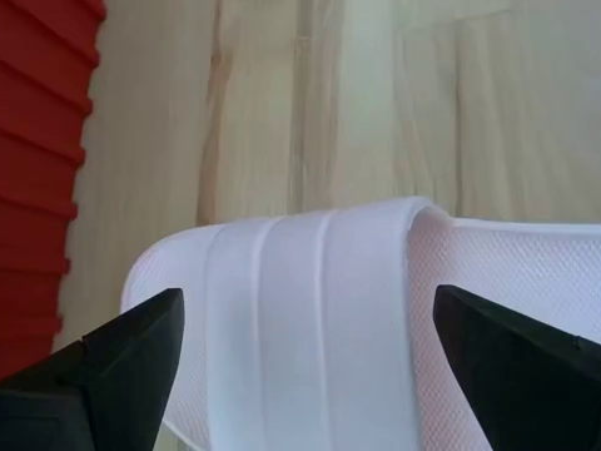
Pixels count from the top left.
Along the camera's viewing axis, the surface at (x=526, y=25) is 17.0 centimeters out.
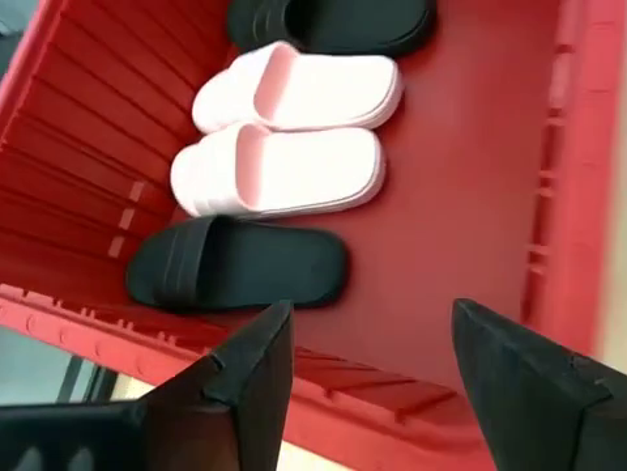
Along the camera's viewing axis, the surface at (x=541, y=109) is 36.7 centimeters out.
